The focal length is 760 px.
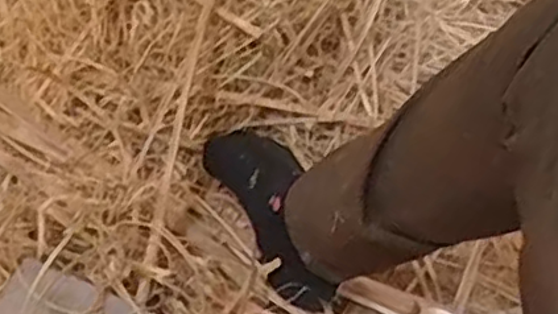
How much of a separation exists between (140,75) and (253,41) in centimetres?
13.4

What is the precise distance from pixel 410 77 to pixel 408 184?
12.70 inches

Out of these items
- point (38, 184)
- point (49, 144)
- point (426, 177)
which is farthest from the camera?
point (49, 144)

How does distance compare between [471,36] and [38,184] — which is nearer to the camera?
[38,184]

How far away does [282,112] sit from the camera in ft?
2.888

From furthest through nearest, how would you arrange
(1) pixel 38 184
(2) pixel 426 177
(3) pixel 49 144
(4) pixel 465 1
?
1. (4) pixel 465 1
2. (3) pixel 49 144
3. (1) pixel 38 184
4. (2) pixel 426 177

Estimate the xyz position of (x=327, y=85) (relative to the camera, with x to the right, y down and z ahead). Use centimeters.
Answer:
(5.8, -8.5, 90.7)

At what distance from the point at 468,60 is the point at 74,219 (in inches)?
15.28

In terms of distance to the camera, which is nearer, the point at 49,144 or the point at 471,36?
the point at 49,144

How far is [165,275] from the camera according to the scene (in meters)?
0.700

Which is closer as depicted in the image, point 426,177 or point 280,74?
point 426,177

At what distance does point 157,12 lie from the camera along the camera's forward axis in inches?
33.42

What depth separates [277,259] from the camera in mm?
753

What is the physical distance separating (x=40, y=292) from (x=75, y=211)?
81 millimetres

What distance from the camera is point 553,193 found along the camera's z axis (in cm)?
45.2

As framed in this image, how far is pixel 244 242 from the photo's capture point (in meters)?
0.811

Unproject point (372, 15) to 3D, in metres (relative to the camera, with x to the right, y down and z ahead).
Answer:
(0.110, -0.167, 0.904)

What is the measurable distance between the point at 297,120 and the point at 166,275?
26.7 centimetres

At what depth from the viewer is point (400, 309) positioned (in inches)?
31.72

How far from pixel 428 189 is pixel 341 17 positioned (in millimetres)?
332

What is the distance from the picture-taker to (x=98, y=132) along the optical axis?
2.726ft

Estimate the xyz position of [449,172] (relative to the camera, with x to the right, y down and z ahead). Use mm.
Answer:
(134, 12, 612)

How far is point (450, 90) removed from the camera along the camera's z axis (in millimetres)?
570
